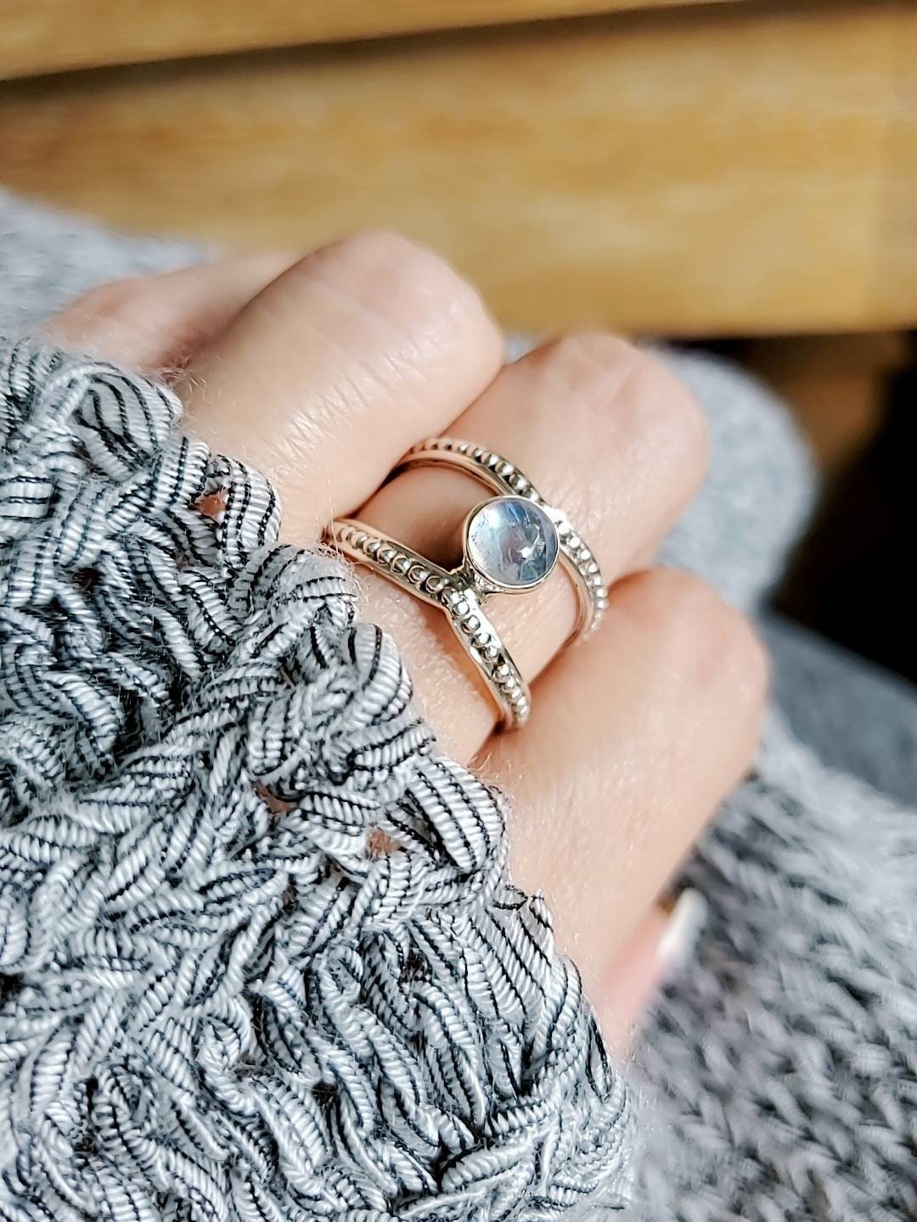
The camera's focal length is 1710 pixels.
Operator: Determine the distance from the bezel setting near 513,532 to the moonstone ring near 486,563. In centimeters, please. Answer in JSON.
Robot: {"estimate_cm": 0.3}
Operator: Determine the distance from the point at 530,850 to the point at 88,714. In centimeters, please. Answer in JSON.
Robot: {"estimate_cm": 3.8}
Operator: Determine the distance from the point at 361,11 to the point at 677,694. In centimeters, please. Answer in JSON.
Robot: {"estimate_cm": 8.1}
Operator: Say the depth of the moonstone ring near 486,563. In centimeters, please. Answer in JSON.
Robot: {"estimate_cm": 13.1}
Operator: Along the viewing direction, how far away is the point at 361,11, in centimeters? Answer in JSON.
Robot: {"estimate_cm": 17.8}
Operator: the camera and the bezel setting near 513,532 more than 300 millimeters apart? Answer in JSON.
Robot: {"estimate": false}
